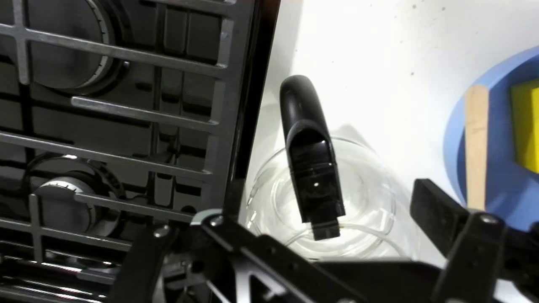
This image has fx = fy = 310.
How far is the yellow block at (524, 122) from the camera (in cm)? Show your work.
Real span ~ 8.2 cm
Edges: (524, 82), (524, 167)
Span in pixels = 167 - 82 = 85 px
Depth = focal length * real span / span in pixels = 310 * 8.2 / 85 = 29.9 cm
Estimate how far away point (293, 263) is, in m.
0.086
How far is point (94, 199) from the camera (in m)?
0.322
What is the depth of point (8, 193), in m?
0.385
